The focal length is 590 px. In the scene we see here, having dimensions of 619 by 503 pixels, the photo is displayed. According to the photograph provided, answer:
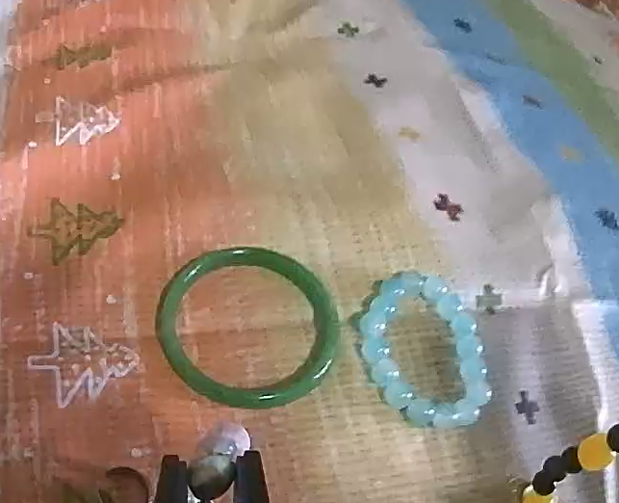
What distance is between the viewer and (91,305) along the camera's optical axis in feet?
0.74

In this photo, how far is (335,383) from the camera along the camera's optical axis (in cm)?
23.6

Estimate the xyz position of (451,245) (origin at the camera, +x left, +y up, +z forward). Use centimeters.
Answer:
(-7.3, 0.4, 30.1)

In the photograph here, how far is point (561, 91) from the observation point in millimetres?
480

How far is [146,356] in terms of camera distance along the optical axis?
220mm

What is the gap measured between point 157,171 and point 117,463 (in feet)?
0.48

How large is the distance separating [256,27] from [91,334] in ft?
0.85

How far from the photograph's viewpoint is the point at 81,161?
27.1 centimetres

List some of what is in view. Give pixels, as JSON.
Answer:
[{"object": "light blue bead bracelet", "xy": [420, 351]}, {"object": "green bangle", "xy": [245, 327]}]

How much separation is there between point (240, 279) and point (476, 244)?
5.18 inches

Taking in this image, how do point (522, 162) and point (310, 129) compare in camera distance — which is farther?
point (522, 162)

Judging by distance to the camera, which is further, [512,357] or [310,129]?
[310,129]

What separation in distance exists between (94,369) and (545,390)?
0.673ft

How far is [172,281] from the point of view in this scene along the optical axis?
0.800ft

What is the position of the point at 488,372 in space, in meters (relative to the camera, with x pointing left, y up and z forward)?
(-0.084, -0.053, 0.261)

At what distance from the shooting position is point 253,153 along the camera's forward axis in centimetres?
30.7

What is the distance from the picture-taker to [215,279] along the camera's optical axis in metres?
0.25

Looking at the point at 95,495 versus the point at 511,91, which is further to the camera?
the point at 511,91
